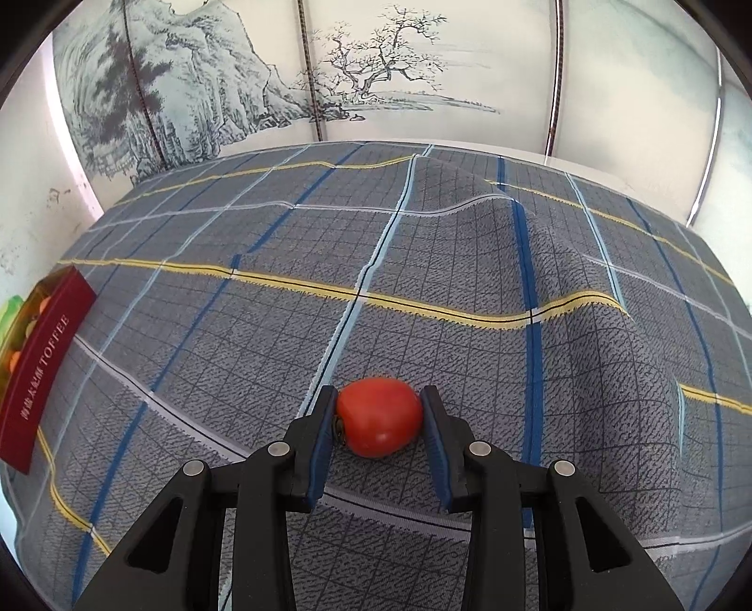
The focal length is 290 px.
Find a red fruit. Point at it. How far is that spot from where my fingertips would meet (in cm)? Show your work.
Where the fingertips would meet: pixel (379, 397), depth ≈ 12.9 cm
Red fruit: pixel (379, 412), depth ≈ 9.7 cm
Ahead = object depth − fingertip depth = 9.7 − 12.9 = -3.2 cm
Right of the fingertips ≈ 0.0 cm
Down from the fingertips ≈ -0.4 cm
Straight-line distance = √(ahead² + right² + down²) = √((-3.2)² + 0.0² + (-0.4)²) = 3.2 cm
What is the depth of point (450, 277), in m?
0.180
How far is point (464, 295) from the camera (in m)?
0.168
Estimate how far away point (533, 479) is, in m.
0.063
